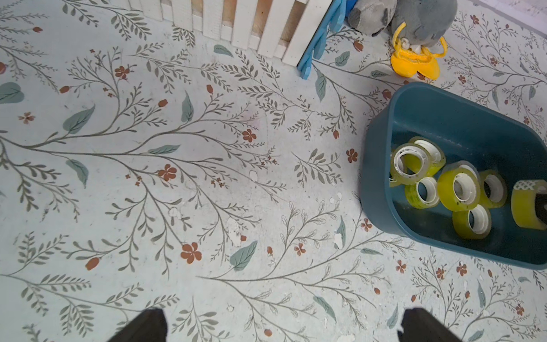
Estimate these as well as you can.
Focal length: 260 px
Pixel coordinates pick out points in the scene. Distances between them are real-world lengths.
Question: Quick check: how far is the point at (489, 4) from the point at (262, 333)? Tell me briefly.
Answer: About 25.3 inches.

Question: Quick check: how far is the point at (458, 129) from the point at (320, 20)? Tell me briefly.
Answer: About 9.0 inches.

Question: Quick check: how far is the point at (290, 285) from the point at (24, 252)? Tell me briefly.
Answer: About 8.9 inches.

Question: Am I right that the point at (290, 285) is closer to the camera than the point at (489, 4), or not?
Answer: yes

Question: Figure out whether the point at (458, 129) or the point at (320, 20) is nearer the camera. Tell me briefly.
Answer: Looks like the point at (320, 20).

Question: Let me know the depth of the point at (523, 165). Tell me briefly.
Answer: Depth: 13.3 inches.

